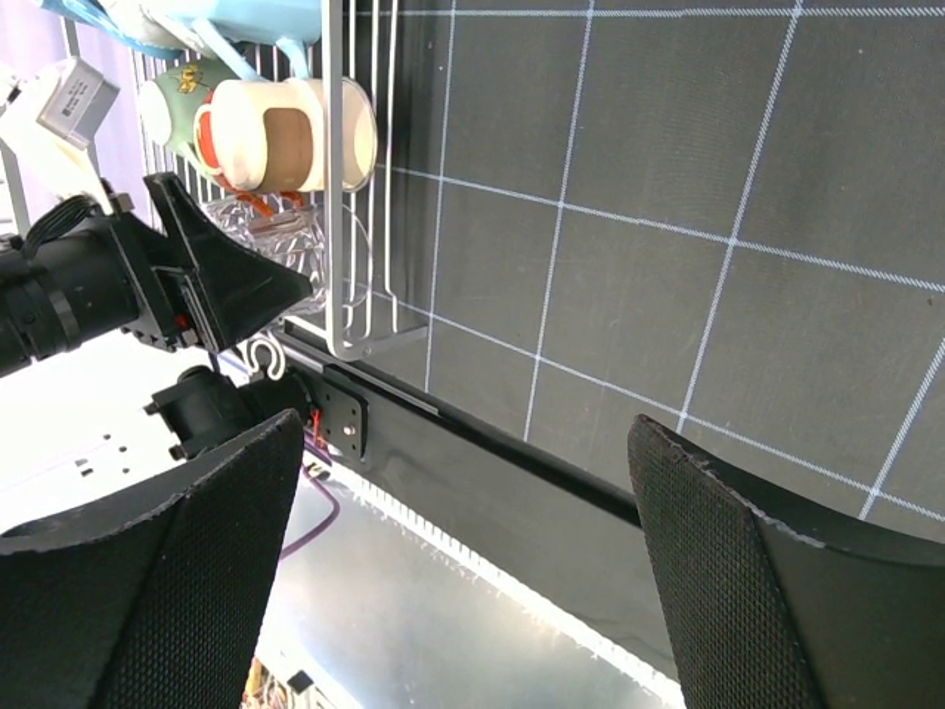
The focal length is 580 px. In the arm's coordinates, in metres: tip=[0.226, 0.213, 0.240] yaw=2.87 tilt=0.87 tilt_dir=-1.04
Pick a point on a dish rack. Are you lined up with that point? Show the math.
Dish rack: at (349, 343)
Spot straight below the gripper: (740, 291)
Offset right in the picture ≈ -0.248 m
Offset up in the picture ≈ -0.063 m
Picture right, in the arm's axes = (cos(yaw), sin(yaw)) = (cos(2.87), sin(2.87)) = (-0.963, 0.268)
Picture up, in the arm's axes = (-sin(yaw), cos(yaw)) = (-0.268, -0.963)
Move = offset right · picture right + offset up · picture up = -0.248 · (-0.963, 0.268) + (-0.063) · (-0.268, -0.963) = (0.256, -0.006) m
Target = tip + move = (0.226, 0.213) + (0.256, -0.006) = (0.482, 0.207) m
Distance to move = √(0.256² + (-0.006)²) = 0.256 m
Lined up (within 0.02 m)? 0.256 ≥ 0.02, so no
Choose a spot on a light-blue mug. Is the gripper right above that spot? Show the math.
Light-blue mug: at (281, 25)
Spot straight below the gripper: (740, 291)
Offset right in the picture ≈ -0.284 m
Offset up in the picture ≈ 0.152 m
Picture right, in the arm's axes = (cos(yaw), sin(yaw)) = (cos(2.87), sin(2.87)) = (-0.963, 0.268)
Picture up, in the arm's axes = (-sin(yaw), cos(yaw)) = (-0.268, -0.963)
Move = offset right · picture right + offset up · picture up = -0.284 · (-0.963, 0.268) + 0.152 · (-0.268, -0.963) = (0.233, -0.222) m
Target = tip + move = (0.226, 0.213) + (0.233, -0.222) = (0.459, -0.009) m
Distance to move = √(0.233² + (-0.222)²) = 0.322 m
Lined up (within 0.02 m)? 0.322 ≥ 0.02, so no
